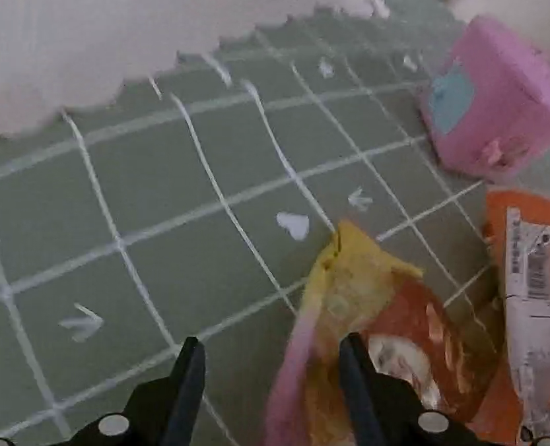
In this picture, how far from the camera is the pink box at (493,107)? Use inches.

Estimated at 8.1 inches.

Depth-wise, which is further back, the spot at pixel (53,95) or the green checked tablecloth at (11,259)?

The spot at pixel (53,95) is deeper.

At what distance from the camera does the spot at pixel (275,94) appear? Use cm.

About 23.0 centimetres from the camera.

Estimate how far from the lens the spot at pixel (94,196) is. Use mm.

Depth: 154 millimetres.

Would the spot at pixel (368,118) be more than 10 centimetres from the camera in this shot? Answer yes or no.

Yes.

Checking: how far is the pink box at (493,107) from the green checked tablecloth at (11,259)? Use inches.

Roughly 9.9 inches in a straight line.

